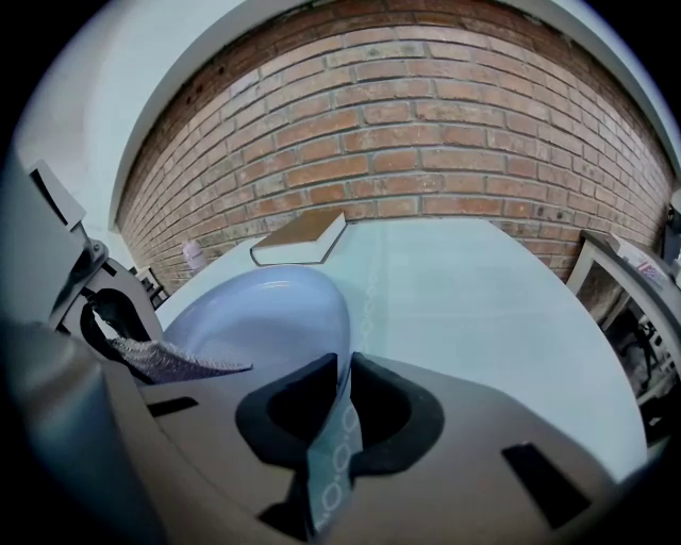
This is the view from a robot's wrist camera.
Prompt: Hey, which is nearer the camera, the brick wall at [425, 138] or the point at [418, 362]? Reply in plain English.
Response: The point at [418, 362] is nearer the lens.

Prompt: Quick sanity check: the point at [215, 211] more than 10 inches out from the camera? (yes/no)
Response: Yes.

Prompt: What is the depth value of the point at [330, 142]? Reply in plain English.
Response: Maybe 13.7 inches.

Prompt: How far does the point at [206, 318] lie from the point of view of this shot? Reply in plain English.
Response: That's 7.2 inches.

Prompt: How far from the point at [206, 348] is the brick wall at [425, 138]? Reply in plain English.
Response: They're about 22.7 inches apart.

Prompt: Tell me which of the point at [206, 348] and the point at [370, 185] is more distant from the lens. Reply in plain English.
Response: That would be the point at [370, 185].

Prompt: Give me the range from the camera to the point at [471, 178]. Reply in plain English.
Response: Approximately 12.4 inches.

